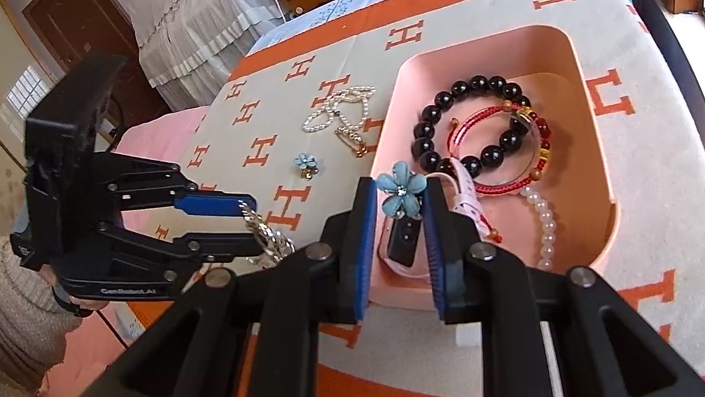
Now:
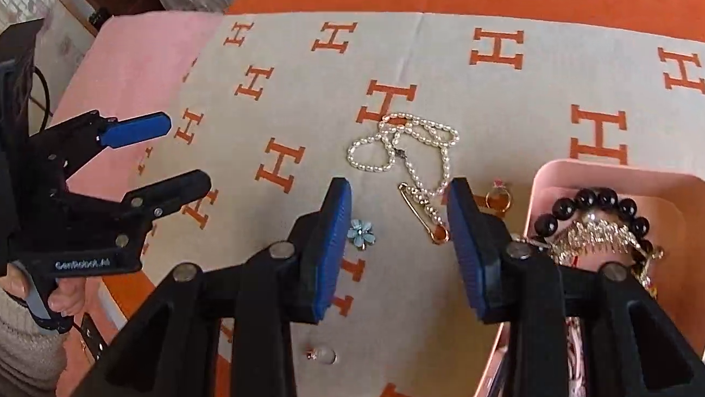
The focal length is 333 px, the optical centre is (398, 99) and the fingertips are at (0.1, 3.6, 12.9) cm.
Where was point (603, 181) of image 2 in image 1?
[466, 64]
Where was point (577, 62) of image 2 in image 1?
[462, 21]
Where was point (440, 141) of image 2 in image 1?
[361, 96]
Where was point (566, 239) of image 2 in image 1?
[447, 118]
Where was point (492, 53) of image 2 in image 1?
[401, 38]
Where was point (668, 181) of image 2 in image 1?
[521, 38]
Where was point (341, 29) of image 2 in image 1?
[304, 62]
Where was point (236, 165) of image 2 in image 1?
[231, 164]
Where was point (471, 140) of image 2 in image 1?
[384, 88]
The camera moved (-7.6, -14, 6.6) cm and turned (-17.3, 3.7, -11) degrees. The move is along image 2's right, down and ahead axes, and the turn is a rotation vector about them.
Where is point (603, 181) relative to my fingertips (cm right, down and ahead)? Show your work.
In image 1: (466, 64)
Lens distortion: large, but it mostly cancels out here
Corrected for the turn = (466, 64) rotated by (17.3, -3.7, 11) degrees = (464, -30)
Shift in y = -30 - 181 = -211 px
Pixels from centre = -30 - 99 = -129 px
Depth = (focal length × move down - pixels from centre × move ahead) / shift = (333 × (-14) - (-129) × 6.6) / (-211) = (-4662 - (-851.4)) / (-211) = -3810.6 / (-211) = 18.1 cm
Right of the camera ≈ 13.2 cm
Down from the camera ≈ 5.2 cm
From the fingertips = (right, down, depth) - fingertips = (13.2, 5.2, 18.1) - (0.1, 3.6, 12.9) = (13.1, 1.6, 5.2) cm
Between the fingers? no
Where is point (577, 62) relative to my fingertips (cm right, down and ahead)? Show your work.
In image 1: (462, 21)
Lens distortion: large, but it mostly cancels out here
Corrected for the turn = (462, 21) rotated by (17.3, -3.7, 11) degrees = (472, -81)
Shift in y = -81 - 62 = -143 px
Pixels from centre = -81 - 99 = -180 px
Depth = (focal length × move down - pixels from centre × move ahead) / shift = (333 × (-14) - (-180) × 6.6) / (-143) = (-4662 - (-1188)) / (-143) = -3474 / (-143) = 24.3 cm
Right of the camera ≈ 14.7 cm
Down from the camera ≈ -3.0 cm
From the fingertips = (right, down, depth) - fingertips = (14.7, -3.0, 24.3) - (0.1, 3.6, 12.9) = (14.6, -6.6, 11.4) cm
Between the fingers? no
